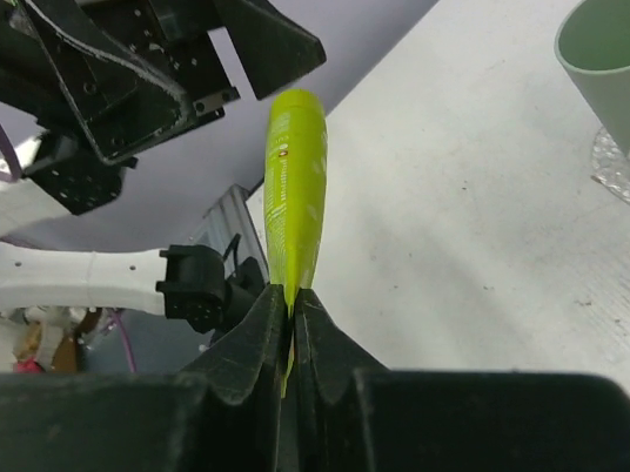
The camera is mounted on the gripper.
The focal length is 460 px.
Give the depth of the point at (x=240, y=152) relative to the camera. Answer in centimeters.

80.2 cm.

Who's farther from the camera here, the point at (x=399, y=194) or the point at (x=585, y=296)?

The point at (x=399, y=194).

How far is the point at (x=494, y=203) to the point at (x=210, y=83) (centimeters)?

30.5 cm.

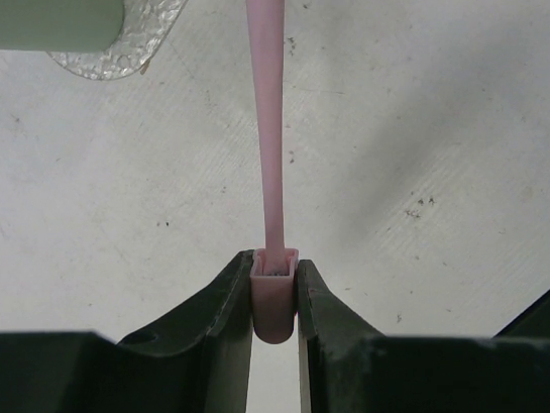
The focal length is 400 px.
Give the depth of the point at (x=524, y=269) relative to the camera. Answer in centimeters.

29.1 cm.

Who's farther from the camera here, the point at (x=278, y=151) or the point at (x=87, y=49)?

The point at (x=87, y=49).

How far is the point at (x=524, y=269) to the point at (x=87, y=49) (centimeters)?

36.0 cm.

